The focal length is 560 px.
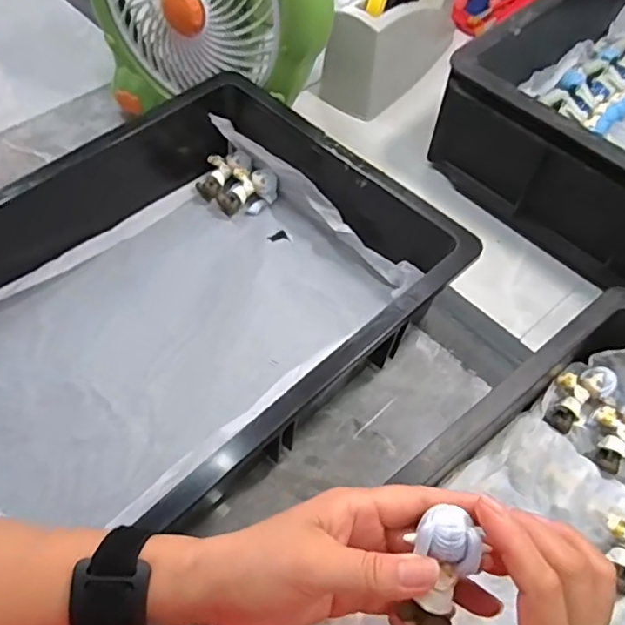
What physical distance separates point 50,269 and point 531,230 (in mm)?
462

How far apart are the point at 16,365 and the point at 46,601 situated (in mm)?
271

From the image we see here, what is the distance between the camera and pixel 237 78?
55.3 centimetres

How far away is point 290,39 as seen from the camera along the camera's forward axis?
0.519m

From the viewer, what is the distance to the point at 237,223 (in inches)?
22.44

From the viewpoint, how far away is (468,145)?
1.918 ft

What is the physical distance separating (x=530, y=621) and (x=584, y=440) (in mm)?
254

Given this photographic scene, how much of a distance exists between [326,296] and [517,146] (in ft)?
0.727

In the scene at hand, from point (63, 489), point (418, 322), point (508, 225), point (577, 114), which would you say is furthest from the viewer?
point (577, 114)

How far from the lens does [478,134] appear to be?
22.41 inches

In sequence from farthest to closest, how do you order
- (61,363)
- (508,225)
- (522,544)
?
(508,225), (61,363), (522,544)

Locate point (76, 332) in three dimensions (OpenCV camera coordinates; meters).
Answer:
(-0.209, 0.021, 0.492)

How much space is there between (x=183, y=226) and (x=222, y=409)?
0.669 ft

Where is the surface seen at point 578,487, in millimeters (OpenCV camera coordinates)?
(201, 135, 413)

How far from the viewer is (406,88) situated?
71.1 centimetres

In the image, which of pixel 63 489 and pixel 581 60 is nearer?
pixel 63 489

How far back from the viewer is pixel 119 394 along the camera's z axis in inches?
17.90

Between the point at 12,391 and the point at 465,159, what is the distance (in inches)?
18.71

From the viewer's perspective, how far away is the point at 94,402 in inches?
17.66

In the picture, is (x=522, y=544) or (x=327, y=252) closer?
(x=522, y=544)

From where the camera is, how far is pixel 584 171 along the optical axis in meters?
0.516

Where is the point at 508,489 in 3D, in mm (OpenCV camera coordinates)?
(147, 135, 409)

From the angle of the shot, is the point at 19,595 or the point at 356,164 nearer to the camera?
the point at 19,595
